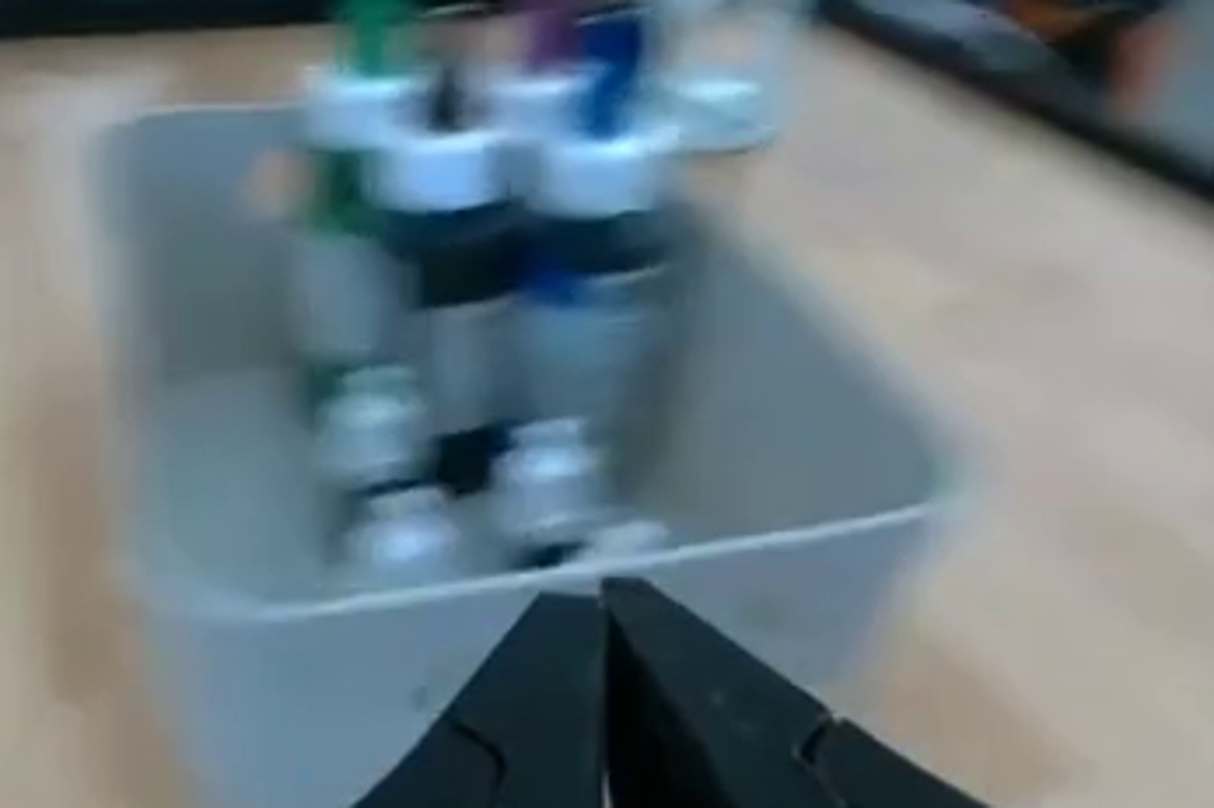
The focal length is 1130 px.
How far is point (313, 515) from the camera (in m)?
0.289
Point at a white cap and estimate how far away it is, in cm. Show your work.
Position in the image: (603, 169)
Edge pixels: (544, 167), (669, 167)
Size in pixels = 669 - 544 = 125 px
Real size ≈ 2.8 cm
Depth = focal length × real size / size in pixels = 1130 × 2.8 / 125 = 25.3 cm
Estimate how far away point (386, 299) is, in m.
0.265
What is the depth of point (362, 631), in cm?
16.6
